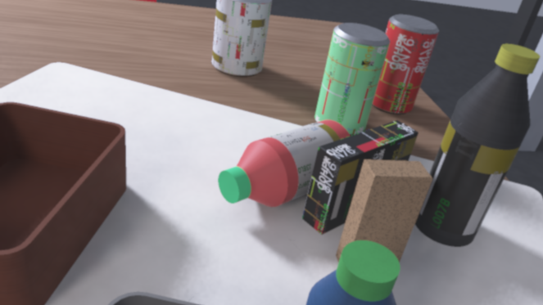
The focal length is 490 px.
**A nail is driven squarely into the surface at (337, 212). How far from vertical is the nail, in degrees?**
approximately 90 degrees

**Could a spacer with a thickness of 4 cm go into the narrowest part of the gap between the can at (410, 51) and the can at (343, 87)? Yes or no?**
yes

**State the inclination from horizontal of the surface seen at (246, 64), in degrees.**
approximately 90 degrees

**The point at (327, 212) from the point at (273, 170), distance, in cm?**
approximately 6 cm

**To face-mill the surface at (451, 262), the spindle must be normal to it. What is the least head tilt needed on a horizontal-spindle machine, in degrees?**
approximately 90 degrees

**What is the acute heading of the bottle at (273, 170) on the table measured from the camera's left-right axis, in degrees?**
approximately 41 degrees

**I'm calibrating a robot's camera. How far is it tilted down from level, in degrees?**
approximately 31 degrees

